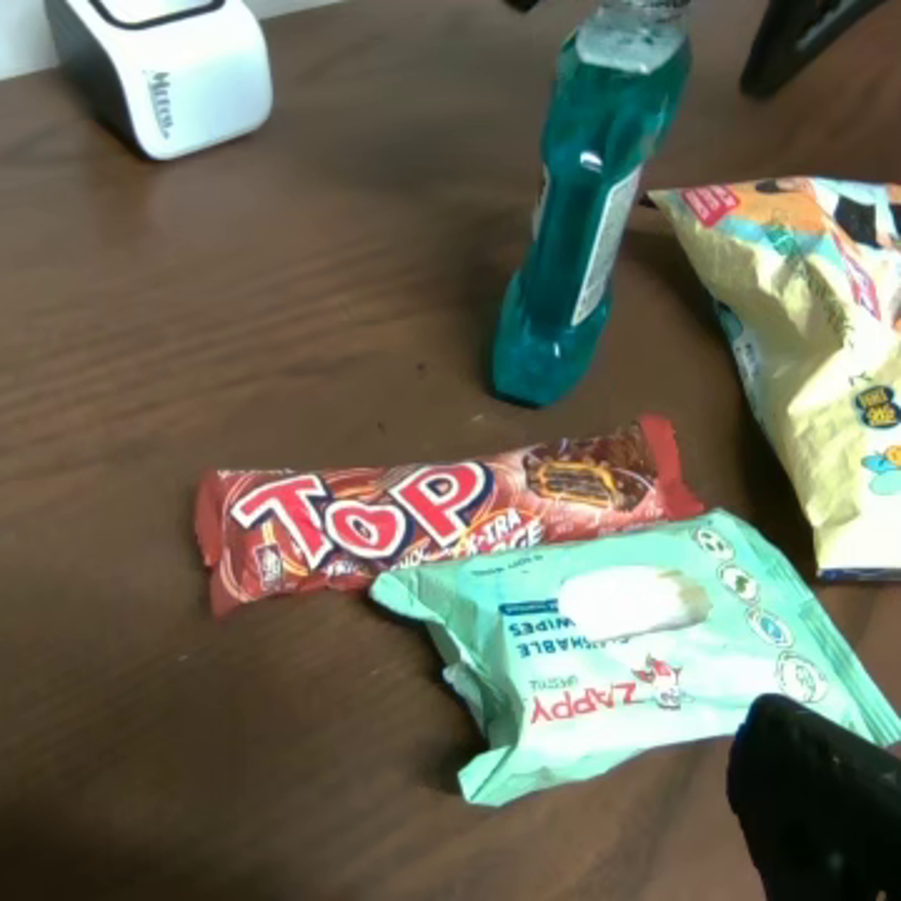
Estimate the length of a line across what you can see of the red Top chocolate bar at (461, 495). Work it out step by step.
Actual size ≈ 16.8 cm
Edge pixels: (201, 546), (676, 454)
Apparent size = √((676 - 201)² + (546 - 454)²) = 484 px
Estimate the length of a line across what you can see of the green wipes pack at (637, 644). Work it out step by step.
Actual size ≈ 6.1 cm
Edge pixels: (621, 536), (653, 747)
Apparent size = √((653 - 621)² + (747 - 536)²) = 213 px
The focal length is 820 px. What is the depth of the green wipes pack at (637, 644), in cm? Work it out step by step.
Depth = focal length × actual size / apparent size = 820 × 6.1 / 213 = 23.5 cm
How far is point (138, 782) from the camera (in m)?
0.22
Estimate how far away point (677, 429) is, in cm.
31.8
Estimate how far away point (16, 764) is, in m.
0.23
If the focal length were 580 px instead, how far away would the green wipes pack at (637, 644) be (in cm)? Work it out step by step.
Depth = focal length × actual size / apparent size = 580 × 6.1 / 213 = 16.6 cm
